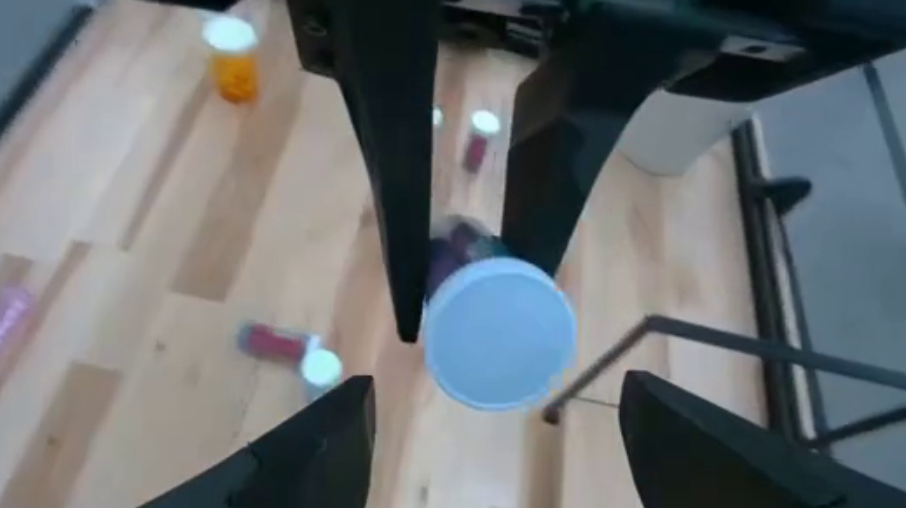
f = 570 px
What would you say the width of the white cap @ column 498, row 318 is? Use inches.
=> 1in
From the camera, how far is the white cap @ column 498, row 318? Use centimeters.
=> 10cm
